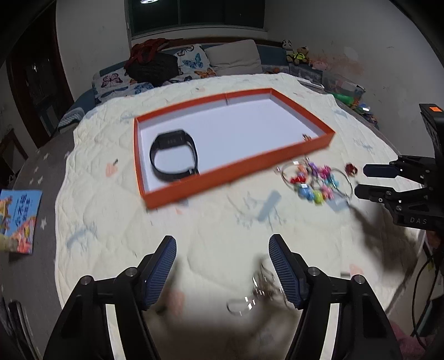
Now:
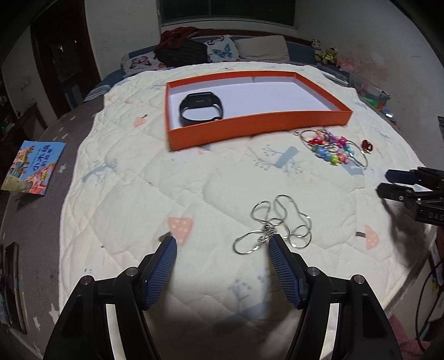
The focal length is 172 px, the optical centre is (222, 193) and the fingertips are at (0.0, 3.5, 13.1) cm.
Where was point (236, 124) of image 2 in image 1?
[213, 176]
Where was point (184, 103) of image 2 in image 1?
[155, 147]
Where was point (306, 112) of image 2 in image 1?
[286, 148]
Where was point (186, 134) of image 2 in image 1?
[160, 193]
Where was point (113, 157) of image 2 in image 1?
[91, 219]
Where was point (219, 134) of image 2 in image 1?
[195, 187]
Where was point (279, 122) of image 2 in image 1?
[258, 163]
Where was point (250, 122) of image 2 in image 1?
[227, 171]
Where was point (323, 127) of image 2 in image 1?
[305, 155]
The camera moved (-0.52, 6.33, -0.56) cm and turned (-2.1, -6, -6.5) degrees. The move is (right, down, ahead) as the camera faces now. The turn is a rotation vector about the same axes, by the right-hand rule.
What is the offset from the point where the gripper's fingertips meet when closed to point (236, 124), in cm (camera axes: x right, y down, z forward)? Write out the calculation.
Match in image 1: (213, 176)
Lens distortion: too large to triangulate
Estimated depth: about 21.5 cm
Right of the camera: about 1.9 cm
Down from the camera: about -9.1 cm
From the fingertips = (right, down, depth) - fingertips = (1.9, -9.1, 21.5) - (0.0, 3.5, 13.1) = (1.9, -12.6, 8.4) cm
Would closing now pinch that exact spot? no
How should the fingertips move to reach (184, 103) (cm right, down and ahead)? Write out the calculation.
Match in image 1: (155, 147)
Lens distortion: too large to triangulate
Estimated depth: about 27.2 cm
Right of the camera: about -6.7 cm
Down from the camera: about -16.0 cm
From the fingertips = (right, down, depth) - fingertips = (-6.7, -16.0, 27.2) - (0.0, 3.5, 13.1) = (-6.7, -19.5, 14.1) cm
Would closing now pinch that exact spot? no
